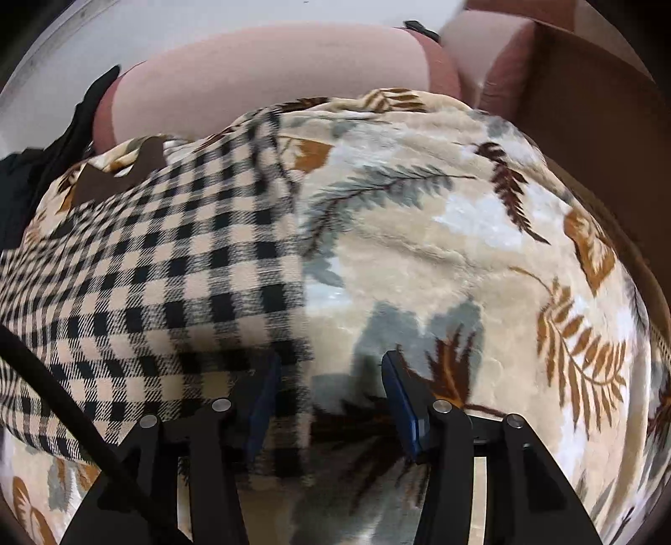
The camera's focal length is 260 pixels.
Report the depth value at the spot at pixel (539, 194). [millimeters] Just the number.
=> 238
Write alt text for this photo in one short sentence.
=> Two black gripper fingers reach over a leaf-print blanket and a checked cloth.
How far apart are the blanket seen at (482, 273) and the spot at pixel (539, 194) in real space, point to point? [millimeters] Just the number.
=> 211
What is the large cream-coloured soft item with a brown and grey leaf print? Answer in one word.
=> Blanket
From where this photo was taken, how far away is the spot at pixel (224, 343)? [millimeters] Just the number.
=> 114
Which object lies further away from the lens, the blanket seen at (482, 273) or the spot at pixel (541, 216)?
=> spot at pixel (541, 216)
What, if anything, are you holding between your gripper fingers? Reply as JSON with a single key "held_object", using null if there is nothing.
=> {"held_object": null}
